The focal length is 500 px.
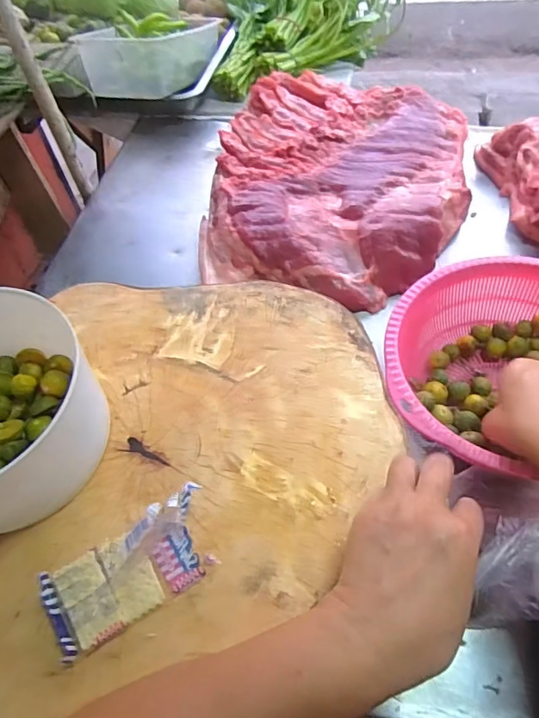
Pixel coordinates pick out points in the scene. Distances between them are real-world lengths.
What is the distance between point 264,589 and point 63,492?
0.17 m

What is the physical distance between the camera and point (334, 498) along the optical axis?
0.39m

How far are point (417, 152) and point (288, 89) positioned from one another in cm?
22.3

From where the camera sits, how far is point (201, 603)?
349 mm

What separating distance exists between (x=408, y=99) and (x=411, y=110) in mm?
23

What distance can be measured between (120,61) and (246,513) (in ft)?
2.31

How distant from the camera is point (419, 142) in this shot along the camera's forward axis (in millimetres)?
673

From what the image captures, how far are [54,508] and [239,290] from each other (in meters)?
0.26

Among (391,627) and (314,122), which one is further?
(314,122)

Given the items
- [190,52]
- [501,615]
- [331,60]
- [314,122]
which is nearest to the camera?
[501,615]

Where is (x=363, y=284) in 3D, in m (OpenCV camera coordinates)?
(0.111, -0.088, 0.592)

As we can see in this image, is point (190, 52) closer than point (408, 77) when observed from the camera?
Yes

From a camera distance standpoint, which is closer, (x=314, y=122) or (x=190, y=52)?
(x=314, y=122)

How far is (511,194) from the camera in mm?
663

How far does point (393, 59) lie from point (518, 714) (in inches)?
104.67

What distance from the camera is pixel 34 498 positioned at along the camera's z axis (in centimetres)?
35.5

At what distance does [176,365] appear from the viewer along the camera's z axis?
463mm

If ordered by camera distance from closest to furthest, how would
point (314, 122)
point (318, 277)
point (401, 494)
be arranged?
point (401, 494) < point (318, 277) < point (314, 122)

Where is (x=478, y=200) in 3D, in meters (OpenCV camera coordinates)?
(0.289, -0.220, 0.697)

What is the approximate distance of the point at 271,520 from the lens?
1.247ft

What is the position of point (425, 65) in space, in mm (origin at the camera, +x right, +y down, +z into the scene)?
(761, -1427, 2453)

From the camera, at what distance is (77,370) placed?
349 mm

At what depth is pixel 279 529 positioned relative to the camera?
37.6 cm
